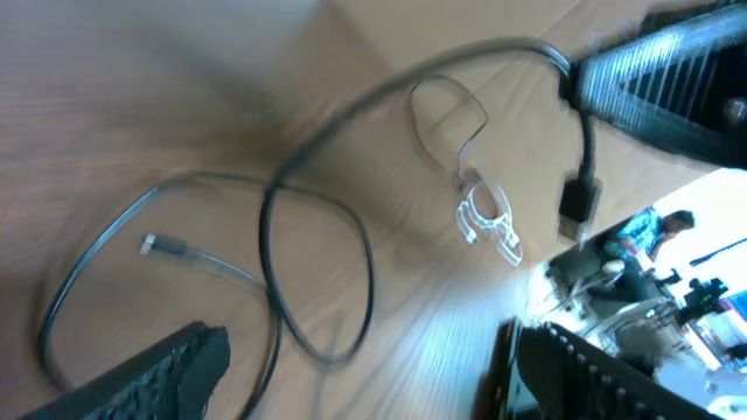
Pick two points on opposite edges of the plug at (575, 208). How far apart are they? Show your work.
True size ≈ 1.4 cm
Edge pixels: (560, 204), (594, 213)
Size in the image = √((594 − 560)² + (213 − 204)²) = 35 px
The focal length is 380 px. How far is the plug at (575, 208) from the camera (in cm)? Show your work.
Distance from the camera = focal length × true size / size in the image = 380 × 1.4 / 35 = 15.2 cm
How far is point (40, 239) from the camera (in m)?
0.22
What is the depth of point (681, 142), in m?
0.14
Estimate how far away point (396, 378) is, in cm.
36.2
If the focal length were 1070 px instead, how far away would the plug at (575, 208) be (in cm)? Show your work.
Distance from the camera = focal length × true size / size in the image = 1070 × 1.4 / 35 = 42.8 cm
